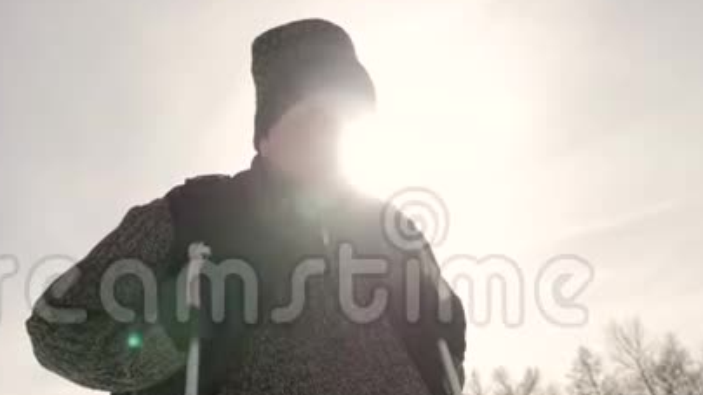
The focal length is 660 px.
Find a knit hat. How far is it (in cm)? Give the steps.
Location: (303, 68)
Edge pixels: (254, 86), (354, 51)
Size in the image = √((354 − 254)² + (86 − 51)²) = 106 px
True size ≈ 20.0 cm
Depth = focal length × true size ÷ size in the image = 660 × 20.0 ÷ 106 = 124.5 cm
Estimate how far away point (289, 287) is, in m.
1.118
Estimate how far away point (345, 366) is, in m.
1.089
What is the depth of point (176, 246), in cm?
108.1
